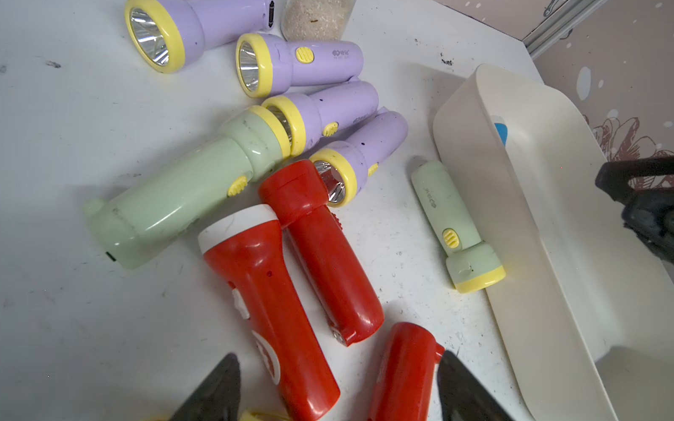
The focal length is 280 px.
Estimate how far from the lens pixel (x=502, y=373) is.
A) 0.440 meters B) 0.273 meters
B
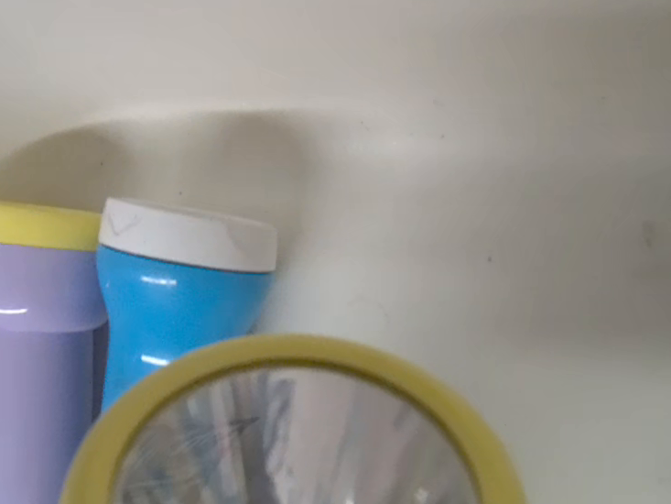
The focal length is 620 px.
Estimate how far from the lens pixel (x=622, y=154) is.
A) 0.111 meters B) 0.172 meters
B
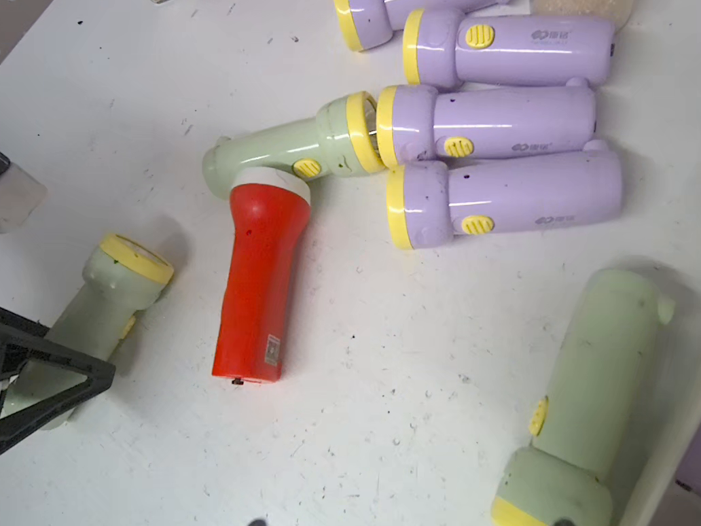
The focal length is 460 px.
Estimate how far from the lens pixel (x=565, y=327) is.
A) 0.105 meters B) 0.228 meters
B
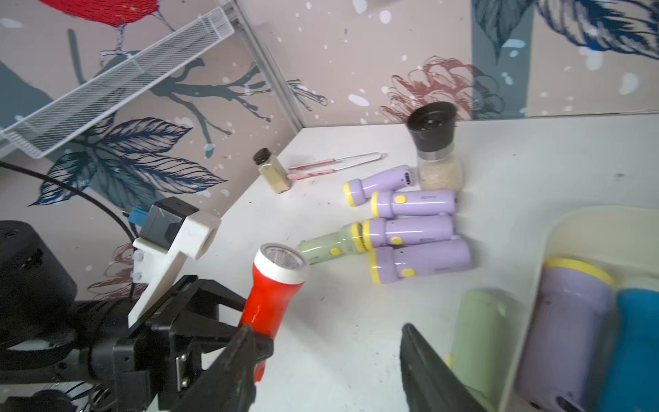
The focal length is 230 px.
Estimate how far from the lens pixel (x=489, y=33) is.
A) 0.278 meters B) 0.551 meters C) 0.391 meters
C
